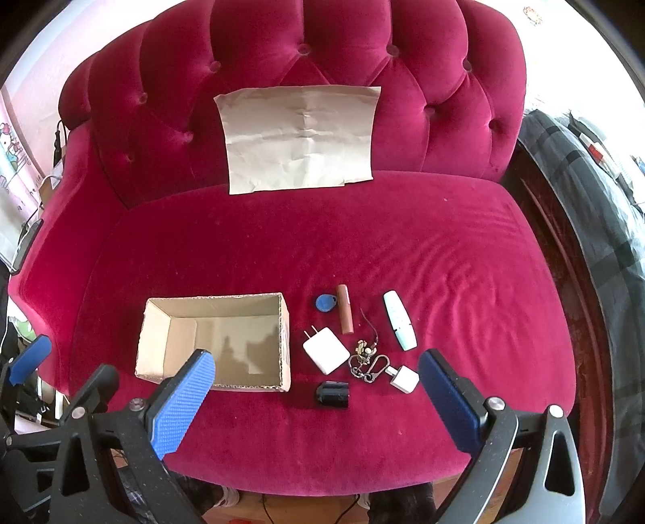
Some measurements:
Measured from the camera, the surface at (185, 260) is 40.7 cm away.
In the real scene, the surface at (345, 132) and the surface at (125, 212) are separated by 64.7 cm, point to point.
The estimated depth of the surface at (231, 175) from the camera is 47.3 cm.
The 3D distance between the surface at (309, 295) and the surface at (185, 260) comes to 24.4 cm.
Relative to the surface at (345, 132), the surface at (125, 212) is further back by 12.5 cm.
